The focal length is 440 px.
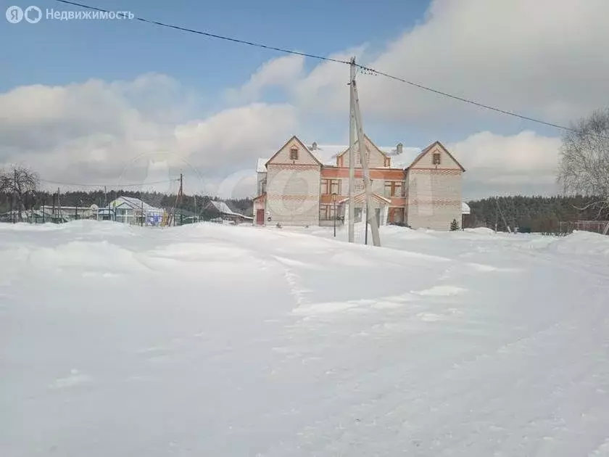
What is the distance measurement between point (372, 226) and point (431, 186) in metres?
30.2

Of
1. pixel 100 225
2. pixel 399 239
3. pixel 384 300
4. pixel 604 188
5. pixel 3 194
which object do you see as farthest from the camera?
pixel 3 194

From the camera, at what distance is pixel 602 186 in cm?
3198

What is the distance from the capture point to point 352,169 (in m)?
16.1

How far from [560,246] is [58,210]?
40.4m

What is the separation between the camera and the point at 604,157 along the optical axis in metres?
32.0

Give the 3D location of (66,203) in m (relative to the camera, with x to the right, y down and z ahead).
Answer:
(-39.91, -4.19, 73.31)

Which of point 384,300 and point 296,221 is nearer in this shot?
point 384,300

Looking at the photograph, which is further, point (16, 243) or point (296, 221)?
point (296, 221)

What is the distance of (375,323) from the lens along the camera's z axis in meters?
5.57

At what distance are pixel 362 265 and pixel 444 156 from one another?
36359mm

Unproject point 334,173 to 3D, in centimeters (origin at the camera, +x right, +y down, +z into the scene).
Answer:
(297, -541, 4325)

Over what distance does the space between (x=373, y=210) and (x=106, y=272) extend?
32.3ft

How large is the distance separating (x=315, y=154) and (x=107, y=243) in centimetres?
3811

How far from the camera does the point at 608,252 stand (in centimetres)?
1719

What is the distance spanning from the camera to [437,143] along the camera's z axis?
4250 cm

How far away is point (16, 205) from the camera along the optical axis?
2047 inches

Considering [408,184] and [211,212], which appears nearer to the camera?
[408,184]

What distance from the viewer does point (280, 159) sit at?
1661 inches

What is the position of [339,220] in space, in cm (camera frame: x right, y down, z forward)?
(327, -77, 4066)

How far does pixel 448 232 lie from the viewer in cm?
2828

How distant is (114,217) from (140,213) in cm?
432

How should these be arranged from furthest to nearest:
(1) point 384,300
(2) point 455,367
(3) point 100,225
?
(3) point 100,225 > (1) point 384,300 > (2) point 455,367
